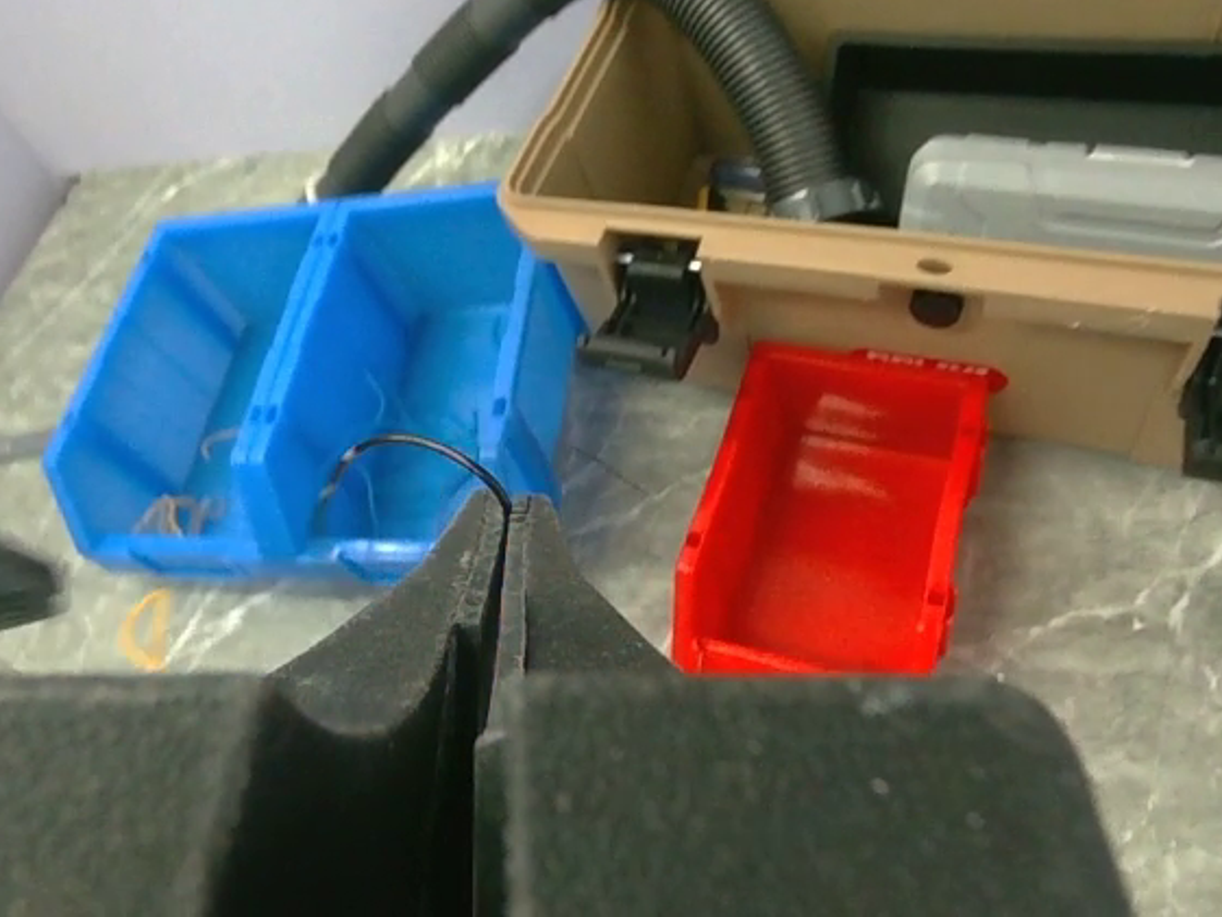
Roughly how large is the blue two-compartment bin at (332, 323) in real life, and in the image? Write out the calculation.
Real size: about 32.1 cm
Opposite edges: (63, 418), (569, 371)
Apparent size = sqrt((569 - 63)^2 + (418 - 371)^2) = 508 px
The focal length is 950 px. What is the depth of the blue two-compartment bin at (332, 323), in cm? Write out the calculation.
Depth = focal length * real size / apparent size = 950 * 32.1 / 508 = 60.0 cm
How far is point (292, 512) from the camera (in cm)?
55.0
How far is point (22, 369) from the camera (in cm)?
81.8
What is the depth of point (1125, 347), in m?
0.406
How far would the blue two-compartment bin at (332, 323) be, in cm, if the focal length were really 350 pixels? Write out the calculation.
Depth = focal length * real size / apparent size = 350 * 32.1 / 508 = 22.1 cm
